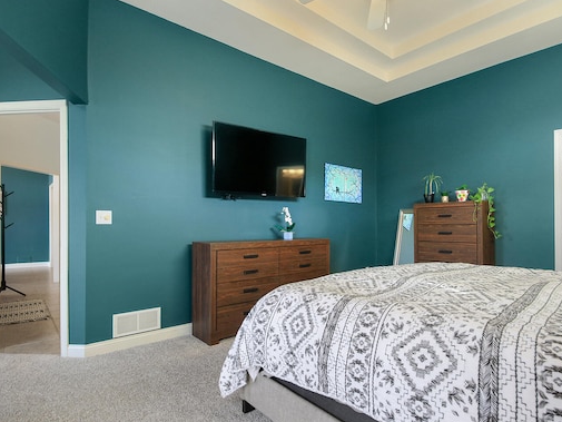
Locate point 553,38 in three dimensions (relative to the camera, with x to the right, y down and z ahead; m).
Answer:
(2.76, -1.74, 3.11)

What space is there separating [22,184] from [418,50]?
8.85m

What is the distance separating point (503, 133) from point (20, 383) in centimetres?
498

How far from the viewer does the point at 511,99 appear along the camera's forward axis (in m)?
3.54

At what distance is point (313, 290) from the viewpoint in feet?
4.51

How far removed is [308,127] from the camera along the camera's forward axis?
13.4 feet

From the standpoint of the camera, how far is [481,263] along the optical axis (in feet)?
10.8

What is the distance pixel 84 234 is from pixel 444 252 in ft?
12.0

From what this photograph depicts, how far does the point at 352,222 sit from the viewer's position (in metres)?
4.47

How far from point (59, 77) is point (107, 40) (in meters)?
0.72

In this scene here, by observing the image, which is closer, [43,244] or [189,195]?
[189,195]

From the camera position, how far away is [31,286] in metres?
5.16

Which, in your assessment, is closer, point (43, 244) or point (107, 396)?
point (107, 396)

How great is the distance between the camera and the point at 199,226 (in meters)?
3.10

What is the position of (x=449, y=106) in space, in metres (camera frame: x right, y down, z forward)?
(2.22, -1.37, 4.07)

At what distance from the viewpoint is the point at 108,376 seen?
2108 mm

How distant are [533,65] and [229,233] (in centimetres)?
378

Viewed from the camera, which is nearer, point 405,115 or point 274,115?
point 274,115

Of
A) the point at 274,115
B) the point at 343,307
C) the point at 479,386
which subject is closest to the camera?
the point at 479,386

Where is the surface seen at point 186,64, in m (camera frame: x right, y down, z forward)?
(-0.90, -1.41, 3.08)

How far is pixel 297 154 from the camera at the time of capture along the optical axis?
3.71 m

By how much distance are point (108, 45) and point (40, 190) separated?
706cm

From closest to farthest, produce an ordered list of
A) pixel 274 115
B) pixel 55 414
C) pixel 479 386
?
pixel 479 386, pixel 55 414, pixel 274 115
